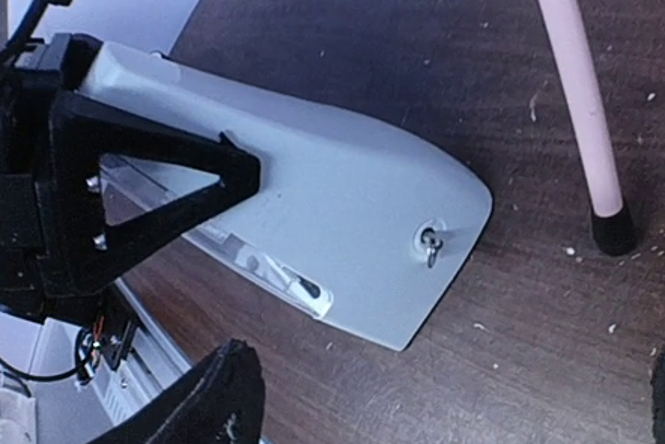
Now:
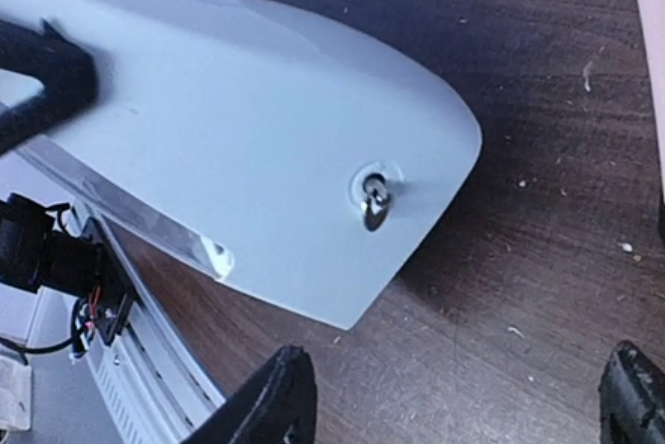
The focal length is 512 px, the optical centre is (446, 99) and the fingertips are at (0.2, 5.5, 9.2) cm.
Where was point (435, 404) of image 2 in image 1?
[416, 394]
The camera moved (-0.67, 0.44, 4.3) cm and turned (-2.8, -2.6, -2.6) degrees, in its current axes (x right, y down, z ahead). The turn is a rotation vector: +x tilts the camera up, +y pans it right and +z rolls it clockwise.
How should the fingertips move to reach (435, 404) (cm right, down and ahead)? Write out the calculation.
Match in image 1: (416, 394)
Lens distortion: large, but it mostly cancels out here
Corrected for the turn = (416, 394) rotated by (2.8, 2.6, 2.6) degrees = (427, 360)
Shift in y = 360 - 404 = -44 px
Pixels from centre = 360 - 99 = 261 px
Depth = (focal length × move down - pixels from centre × move ahead) / shift = (512 × 0.44 - 261 × 4.3) / (-44) = (225.28 - 1122.3) / (-44) = -897.02 / (-44) = 20.4 cm
Right of the camera ≈ -0.5 cm
Down from the camera ≈ 13.9 cm
Offset = (right, down, depth) - fingertips = (-0.5, 13.9, 20.4) - (0.2, 5.5, 9.2) = (-0.7, 8.4, 11.2) cm
Is that point where the fingertips would close? no
